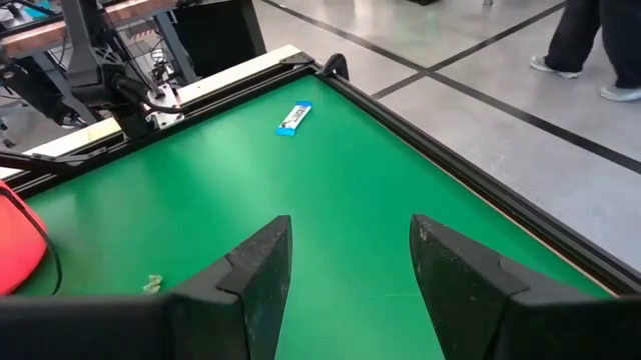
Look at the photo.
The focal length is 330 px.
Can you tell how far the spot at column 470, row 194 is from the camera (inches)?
15.8 in
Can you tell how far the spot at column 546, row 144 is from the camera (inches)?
61.6 in
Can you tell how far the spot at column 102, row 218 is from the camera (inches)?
19.4 in
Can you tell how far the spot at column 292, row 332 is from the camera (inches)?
12.7 in
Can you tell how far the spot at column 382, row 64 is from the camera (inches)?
94.7 in
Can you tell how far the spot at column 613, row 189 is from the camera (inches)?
52.1 in
